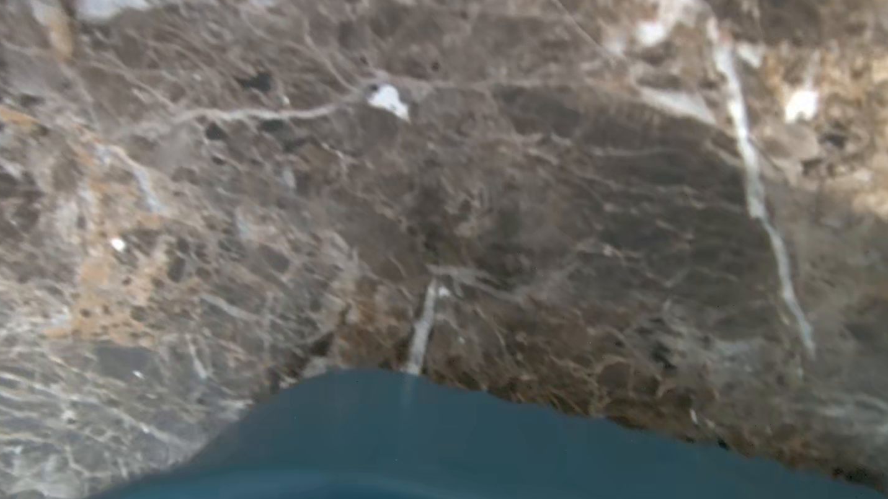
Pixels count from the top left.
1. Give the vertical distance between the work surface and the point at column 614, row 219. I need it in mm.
Roughly 0 mm
